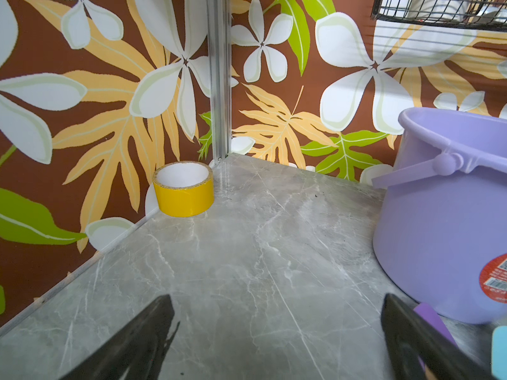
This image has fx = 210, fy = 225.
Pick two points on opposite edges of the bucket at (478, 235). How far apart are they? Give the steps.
Physical size ≈ 23.8 cm
Edge pixels: (476, 115), (476, 323)
Size in the image = 323 - 115 = 208 px
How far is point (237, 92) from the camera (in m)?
0.508
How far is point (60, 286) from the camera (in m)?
0.265
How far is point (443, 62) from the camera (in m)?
0.375
